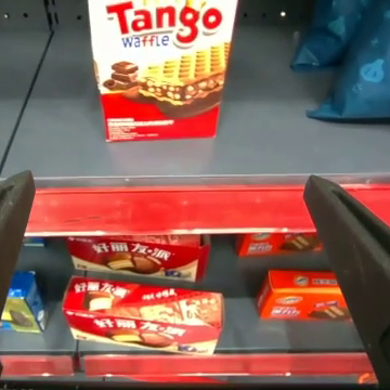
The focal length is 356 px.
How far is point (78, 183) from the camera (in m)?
0.276
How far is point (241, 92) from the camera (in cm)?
35.0
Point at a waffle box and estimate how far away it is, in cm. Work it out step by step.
Location: (162, 67)
Endpoints: (94, 70), (226, 70)
Size in pixels = 226 - 94 = 132 px
True size ≈ 9.6 cm
Depth = focal length * true size / size in pixels = 356 * 9.6 / 132 = 25.9 cm
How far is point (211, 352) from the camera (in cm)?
55.1
